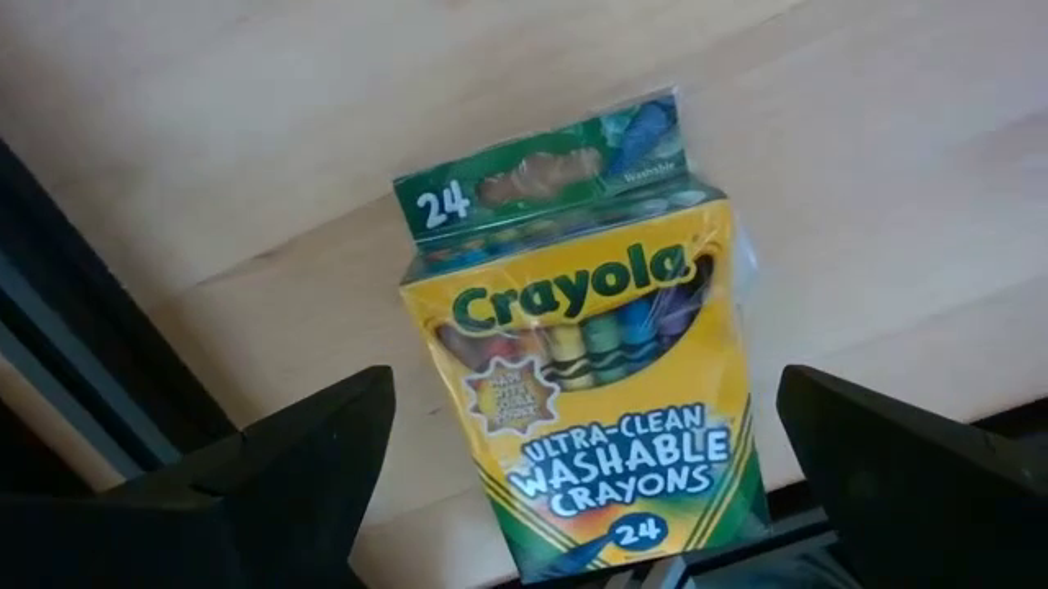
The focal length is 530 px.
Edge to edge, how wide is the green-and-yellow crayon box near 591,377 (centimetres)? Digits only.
7.0
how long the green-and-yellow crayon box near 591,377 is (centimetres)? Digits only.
11.9
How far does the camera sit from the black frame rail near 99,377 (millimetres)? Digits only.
142
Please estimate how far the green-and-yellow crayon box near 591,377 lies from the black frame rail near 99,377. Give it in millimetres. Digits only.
132
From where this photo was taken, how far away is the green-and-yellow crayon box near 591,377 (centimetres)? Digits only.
12.7
